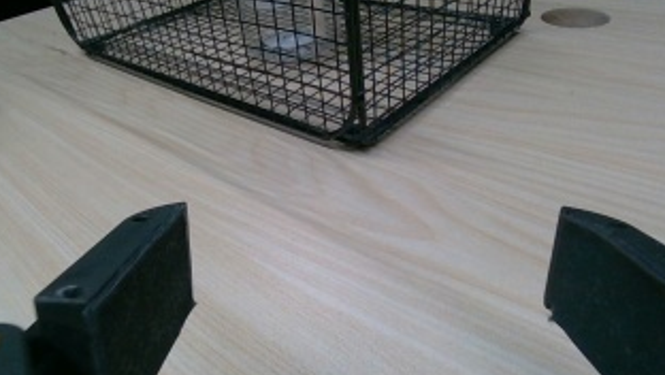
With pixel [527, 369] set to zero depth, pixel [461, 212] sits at 6 cm.
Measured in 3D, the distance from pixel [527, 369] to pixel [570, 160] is 12 cm.
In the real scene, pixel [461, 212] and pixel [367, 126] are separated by 8 cm, point to point.
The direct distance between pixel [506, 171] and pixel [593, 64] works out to 13 cm.
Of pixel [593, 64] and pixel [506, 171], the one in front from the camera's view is pixel [506, 171].
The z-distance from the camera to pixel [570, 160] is 22 cm.
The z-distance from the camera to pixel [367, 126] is 25 cm.
